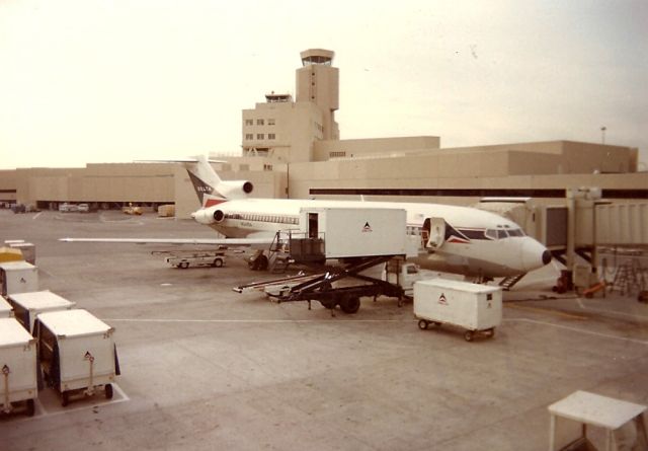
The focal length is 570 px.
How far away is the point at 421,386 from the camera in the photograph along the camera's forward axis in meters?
12.6

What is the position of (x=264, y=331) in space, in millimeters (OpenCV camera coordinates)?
(-1807, 3244, 17531)

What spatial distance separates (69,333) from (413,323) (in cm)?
1089

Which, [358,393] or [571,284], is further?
[571,284]

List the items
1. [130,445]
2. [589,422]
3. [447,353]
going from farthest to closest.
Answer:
[447,353] > [130,445] > [589,422]

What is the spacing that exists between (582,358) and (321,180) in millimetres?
44931

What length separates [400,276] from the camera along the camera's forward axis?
21844 millimetres

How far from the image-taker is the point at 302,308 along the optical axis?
21203 millimetres

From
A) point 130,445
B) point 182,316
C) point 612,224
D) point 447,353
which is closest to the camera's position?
point 130,445

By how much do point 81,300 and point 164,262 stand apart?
1186cm

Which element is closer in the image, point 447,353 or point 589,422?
point 589,422

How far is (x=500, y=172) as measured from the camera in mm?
41406

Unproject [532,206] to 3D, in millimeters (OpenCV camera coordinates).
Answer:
(9303, -860, 25688)

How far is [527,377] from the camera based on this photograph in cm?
1330

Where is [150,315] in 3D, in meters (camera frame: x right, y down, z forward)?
(-6.00, 3.11, 19.84)

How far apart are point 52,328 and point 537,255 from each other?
16.7 m

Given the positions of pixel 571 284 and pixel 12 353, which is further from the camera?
pixel 571 284

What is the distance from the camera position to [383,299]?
23.0 metres

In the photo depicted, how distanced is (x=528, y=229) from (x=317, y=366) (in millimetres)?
14849

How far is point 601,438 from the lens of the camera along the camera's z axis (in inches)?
384

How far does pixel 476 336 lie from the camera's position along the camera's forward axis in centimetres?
1658

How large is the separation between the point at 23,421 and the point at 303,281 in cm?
1339

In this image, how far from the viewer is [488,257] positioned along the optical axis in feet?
72.0
